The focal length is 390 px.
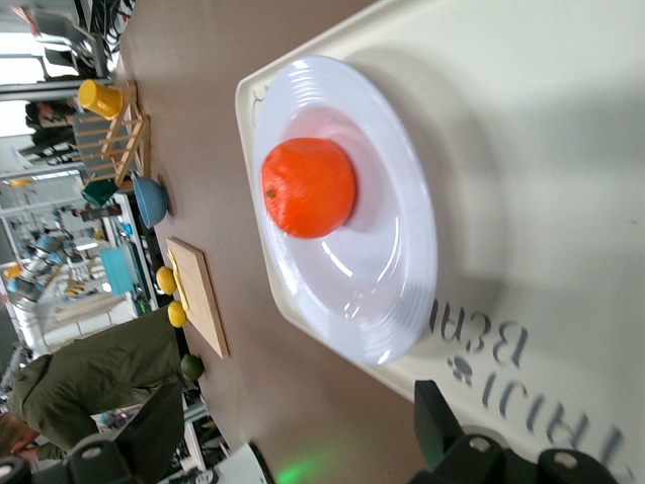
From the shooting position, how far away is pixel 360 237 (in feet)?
1.04

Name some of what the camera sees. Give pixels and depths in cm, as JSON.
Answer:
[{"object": "plate", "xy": [389, 293], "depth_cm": 29.6}, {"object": "orange", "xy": [308, 187], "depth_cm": 27.1}]

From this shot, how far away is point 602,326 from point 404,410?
0.647ft

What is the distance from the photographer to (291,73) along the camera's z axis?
30.2cm

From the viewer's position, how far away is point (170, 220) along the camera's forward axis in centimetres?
100.8

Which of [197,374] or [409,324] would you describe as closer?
[409,324]

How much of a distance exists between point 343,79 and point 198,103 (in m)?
0.40

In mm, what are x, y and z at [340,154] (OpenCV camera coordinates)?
(13, -64, 286)

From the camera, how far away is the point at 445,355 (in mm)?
269

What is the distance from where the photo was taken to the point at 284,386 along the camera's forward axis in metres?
0.59

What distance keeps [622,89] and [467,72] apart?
0.238 feet

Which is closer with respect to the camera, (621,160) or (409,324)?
(621,160)

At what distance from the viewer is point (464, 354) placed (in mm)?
253

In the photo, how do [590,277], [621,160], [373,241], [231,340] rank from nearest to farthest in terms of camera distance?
[621,160], [590,277], [373,241], [231,340]

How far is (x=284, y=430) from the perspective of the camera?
2.139 ft

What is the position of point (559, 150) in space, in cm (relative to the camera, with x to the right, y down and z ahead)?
(10.5, -4.1, 17.2)

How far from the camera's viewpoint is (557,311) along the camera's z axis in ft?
0.63

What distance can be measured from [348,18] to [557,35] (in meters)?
0.14
